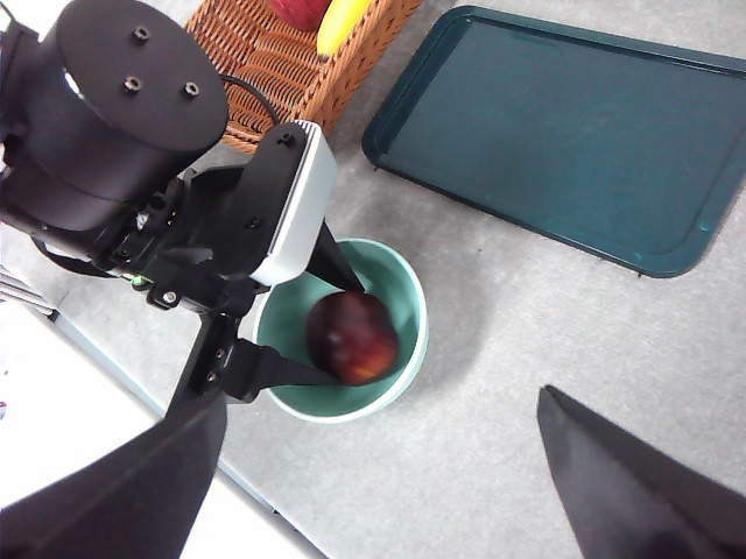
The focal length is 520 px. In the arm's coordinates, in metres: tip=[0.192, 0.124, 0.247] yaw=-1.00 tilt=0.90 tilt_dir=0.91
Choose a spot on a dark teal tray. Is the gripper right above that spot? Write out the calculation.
Dark teal tray: pixel (560, 128)
Spot straight below the gripper: (528, 487)
Error right in the image ≈ 0.052 m
Error up in the image ≈ 0.241 m
Image right, in the arm's axes = (cos(yaw), sin(yaw)) = (cos(-1.00), sin(-1.00)) = (0.540, -0.841)
Image up, in the arm's axes = (-sin(yaw), cos(yaw)) = (0.841, 0.540)
Move = error right · image right + error up · image up = 0.052 · (0.540, -0.841) + 0.241 · (0.841, 0.540) = (0.231, 0.086) m
Target = tip + move = (0.192, 0.124) + (0.231, 0.086) = (0.423, 0.210) m
Length of the move = √(0.231² + 0.086²) = 0.246 m
Lined up (within 0.02 m)? 0.246 ≥ 0.02, so no
